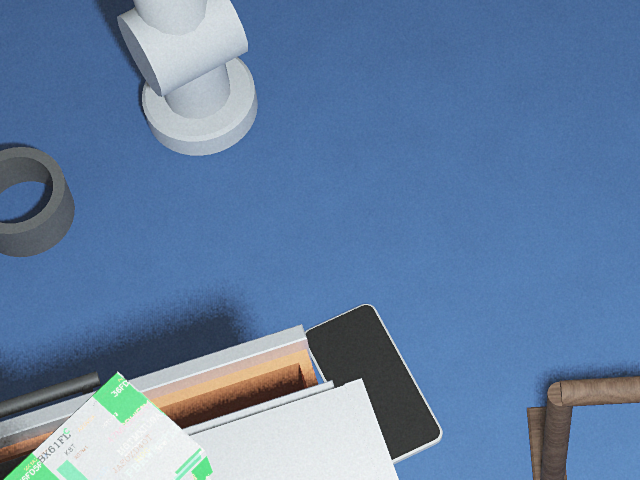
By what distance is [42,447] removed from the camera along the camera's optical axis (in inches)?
31.74

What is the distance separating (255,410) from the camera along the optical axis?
104.9 centimetres

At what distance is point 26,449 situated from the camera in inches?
46.41

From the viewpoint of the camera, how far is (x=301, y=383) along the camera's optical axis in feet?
4.015

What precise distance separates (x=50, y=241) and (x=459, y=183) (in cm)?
40.9

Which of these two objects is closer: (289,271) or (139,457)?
(139,457)

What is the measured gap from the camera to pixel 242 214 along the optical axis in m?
1.709

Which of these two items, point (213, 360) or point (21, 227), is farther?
point (21, 227)

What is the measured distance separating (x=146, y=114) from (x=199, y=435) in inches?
29.75

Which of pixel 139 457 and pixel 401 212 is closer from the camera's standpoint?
pixel 139 457

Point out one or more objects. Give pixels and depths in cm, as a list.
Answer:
- phone (382, 374): 160.4 cm

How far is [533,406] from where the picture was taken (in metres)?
1.586

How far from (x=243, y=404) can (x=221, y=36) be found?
50.8 centimetres

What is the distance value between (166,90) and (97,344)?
0.829 feet

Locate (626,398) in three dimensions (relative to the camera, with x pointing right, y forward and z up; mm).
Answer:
(239, 1338, -123)

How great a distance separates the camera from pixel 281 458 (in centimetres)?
101.9

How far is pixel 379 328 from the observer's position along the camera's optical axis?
162.8 centimetres

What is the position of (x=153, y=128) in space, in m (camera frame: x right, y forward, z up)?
(-0.168, 1.738, 0.113)
